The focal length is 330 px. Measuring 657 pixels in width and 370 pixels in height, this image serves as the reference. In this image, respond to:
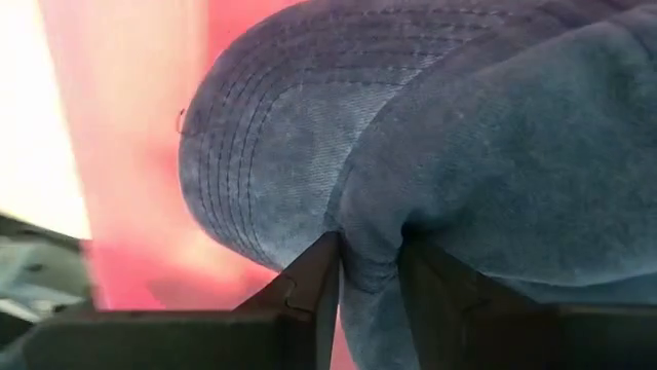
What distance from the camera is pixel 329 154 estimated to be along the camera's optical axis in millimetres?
103

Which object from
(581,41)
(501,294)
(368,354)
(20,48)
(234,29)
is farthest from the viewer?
(20,48)

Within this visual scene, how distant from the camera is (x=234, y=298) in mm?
220

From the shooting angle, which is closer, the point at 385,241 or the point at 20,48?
the point at 385,241

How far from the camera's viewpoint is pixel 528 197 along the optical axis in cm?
9.2

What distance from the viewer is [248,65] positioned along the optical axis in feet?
0.35

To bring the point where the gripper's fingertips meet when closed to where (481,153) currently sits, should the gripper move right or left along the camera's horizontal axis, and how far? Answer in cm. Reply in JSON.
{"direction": "right", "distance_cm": 3.0}

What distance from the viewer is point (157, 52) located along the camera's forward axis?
0.486 feet

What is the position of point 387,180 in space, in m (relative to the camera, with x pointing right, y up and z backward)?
(0.016, 0.002, -0.094)

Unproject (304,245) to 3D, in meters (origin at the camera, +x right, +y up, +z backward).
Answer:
(-0.009, -0.020, -0.114)

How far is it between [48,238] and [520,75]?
0.29 m

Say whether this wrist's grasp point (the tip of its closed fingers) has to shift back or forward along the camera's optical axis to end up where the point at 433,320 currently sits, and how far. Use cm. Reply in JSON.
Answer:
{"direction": "back", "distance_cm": 3.6}

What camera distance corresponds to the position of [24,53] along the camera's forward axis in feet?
0.53

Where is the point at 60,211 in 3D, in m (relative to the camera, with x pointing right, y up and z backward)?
(-0.175, -0.016, -0.213)

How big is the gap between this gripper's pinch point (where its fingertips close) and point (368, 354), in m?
0.04

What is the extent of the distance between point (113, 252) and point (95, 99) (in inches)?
3.97

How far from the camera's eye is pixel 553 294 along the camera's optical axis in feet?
0.33

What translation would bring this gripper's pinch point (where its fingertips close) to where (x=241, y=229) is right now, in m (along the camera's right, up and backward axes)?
(-0.043, 0.003, -0.012)

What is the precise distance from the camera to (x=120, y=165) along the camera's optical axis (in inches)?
7.28

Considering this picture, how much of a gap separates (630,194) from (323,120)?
8.7 cm

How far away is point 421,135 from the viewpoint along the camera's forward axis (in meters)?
0.09

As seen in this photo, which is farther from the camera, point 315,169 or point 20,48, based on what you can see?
point 20,48

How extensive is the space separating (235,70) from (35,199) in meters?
0.20

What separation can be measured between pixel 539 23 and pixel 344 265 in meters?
0.09

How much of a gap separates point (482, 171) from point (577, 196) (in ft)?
0.09

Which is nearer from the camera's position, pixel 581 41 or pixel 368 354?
pixel 581 41

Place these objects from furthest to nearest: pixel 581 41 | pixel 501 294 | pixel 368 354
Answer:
pixel 368 354 → pixel 581 41 → pixel 501 294
